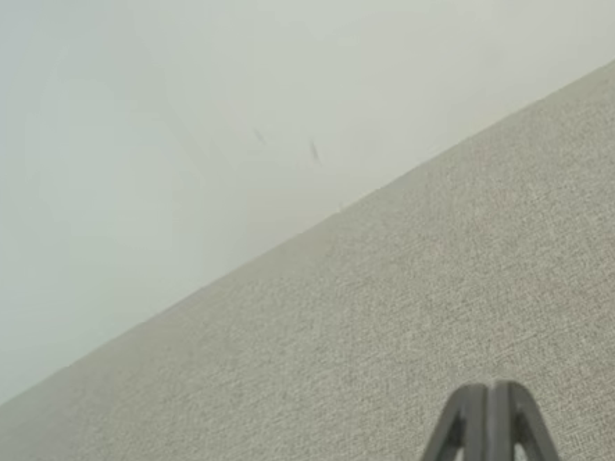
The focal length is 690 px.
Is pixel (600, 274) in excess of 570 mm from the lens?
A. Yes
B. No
B
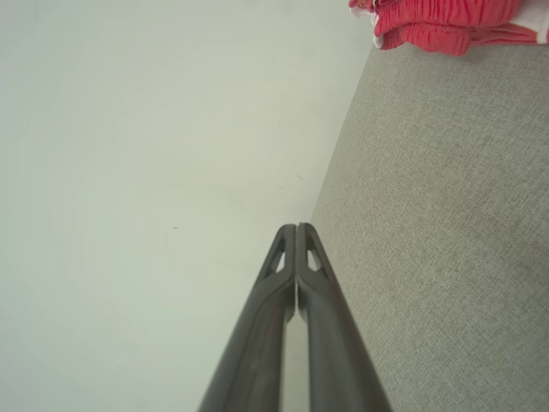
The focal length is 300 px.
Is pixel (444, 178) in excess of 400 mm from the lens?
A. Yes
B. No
B
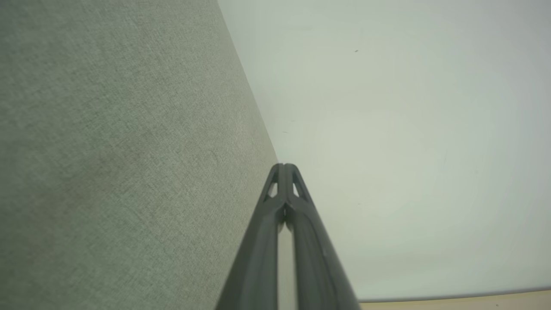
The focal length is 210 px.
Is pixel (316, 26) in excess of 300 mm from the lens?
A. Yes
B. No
A
